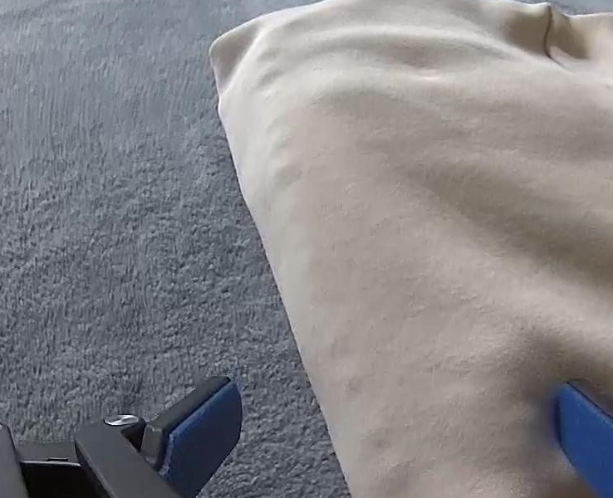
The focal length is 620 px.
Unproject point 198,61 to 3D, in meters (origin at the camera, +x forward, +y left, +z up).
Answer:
(0.313, 0.059, 0.098)

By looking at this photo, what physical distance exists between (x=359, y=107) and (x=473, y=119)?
3.9cm

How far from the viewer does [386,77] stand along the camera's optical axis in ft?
0.69

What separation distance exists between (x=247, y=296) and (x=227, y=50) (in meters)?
0.12

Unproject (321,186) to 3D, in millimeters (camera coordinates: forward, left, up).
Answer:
(184, -4, 19)

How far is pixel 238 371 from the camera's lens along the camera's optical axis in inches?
7.04

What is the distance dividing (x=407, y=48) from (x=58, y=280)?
0.503ft

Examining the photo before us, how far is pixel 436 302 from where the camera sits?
0.15 meters

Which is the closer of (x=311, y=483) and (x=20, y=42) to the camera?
(x=311, y=483)

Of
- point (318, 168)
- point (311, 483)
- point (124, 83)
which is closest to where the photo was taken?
point (311, 483)

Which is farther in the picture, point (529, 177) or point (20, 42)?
point (20, 42)

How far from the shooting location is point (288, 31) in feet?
0.78

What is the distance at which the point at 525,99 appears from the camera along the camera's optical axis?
0.682 feet

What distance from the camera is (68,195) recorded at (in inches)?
8.89

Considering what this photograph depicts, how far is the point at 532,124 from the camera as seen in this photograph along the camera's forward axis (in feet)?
0.66

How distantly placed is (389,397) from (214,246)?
0.09m

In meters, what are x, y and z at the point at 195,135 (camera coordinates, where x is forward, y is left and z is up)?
(0.262, 0.049, 0.049)

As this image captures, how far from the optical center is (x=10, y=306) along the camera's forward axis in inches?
7.26

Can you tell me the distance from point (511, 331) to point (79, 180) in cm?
17.2

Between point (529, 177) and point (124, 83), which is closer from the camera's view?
point (529, 177)

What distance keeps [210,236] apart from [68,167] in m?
0.07

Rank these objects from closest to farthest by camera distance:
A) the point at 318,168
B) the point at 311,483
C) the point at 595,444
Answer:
the point at 595,444, the point at 311,483, the point at 318,168

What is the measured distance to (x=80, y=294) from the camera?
19.2 cm
